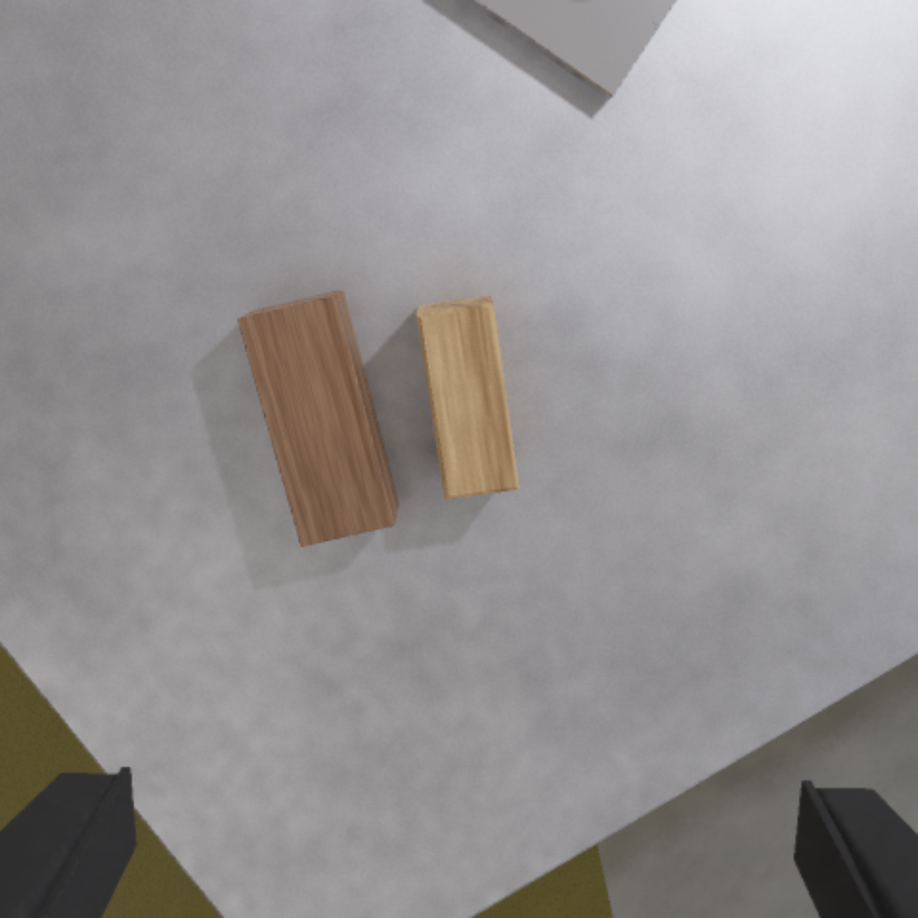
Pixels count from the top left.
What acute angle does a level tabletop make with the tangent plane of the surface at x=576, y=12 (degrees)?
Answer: 0 deg.
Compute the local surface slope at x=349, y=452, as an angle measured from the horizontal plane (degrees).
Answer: 0 deg.
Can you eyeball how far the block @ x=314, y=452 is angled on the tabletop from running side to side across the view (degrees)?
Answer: 77 deg.
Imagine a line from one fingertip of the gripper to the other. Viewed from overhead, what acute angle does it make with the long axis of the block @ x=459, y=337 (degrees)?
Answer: 81 deg.
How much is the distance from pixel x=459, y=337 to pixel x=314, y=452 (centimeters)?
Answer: 6 cm.
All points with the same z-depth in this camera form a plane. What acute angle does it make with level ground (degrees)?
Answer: 13 deg.
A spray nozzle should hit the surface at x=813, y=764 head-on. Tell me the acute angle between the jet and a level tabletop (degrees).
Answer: 0 deg.
